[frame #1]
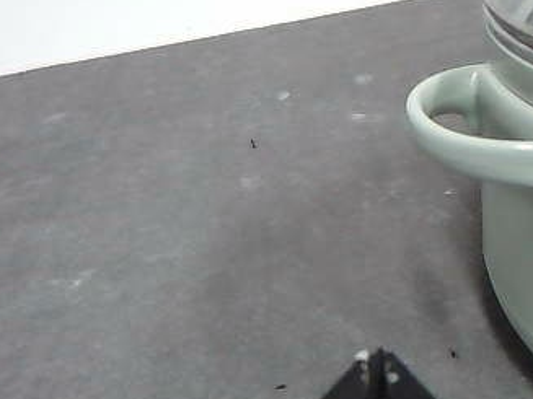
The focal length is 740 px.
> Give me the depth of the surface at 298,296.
Around 357 millimeters.
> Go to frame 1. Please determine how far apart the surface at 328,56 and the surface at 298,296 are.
Around 341 millimeters.
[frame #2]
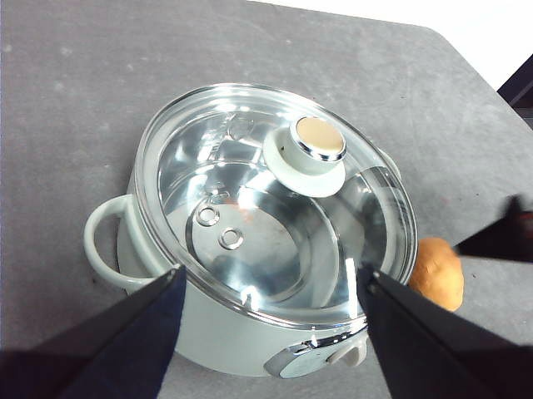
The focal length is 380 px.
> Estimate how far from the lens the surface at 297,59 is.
Around 704 millimeters.
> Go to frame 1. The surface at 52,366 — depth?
Around 352 millimeters.
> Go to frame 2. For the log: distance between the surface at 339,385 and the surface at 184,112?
Around 296 millimeters.
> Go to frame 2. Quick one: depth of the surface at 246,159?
Around 404 millimeters.
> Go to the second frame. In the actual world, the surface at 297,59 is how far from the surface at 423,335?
Around 684 millimeters.
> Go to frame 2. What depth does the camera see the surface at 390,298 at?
Around 102 millimeters.
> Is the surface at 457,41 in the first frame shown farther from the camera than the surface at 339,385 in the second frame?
Yes.
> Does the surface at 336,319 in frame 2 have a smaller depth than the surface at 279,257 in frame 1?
Yes.
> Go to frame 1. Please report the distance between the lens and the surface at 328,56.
Around 649 millimeters.
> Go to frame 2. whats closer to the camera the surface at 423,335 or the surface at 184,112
The surface at 423,335.
